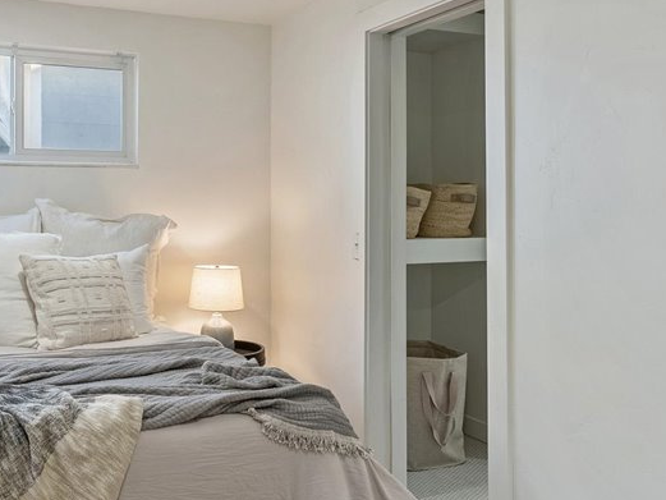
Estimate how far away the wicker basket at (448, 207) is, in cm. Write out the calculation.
Edge pixels: (426, 210), (476, 210)
Real size ≈ 24.5 cm
Apparent size = 476 − 426 = 50 px
Focal length ≈ 750 px
Distance from the camera = focal length × real size ÷ apparent size = 750 × 24.5 ÷ 50 = 367.5 cm
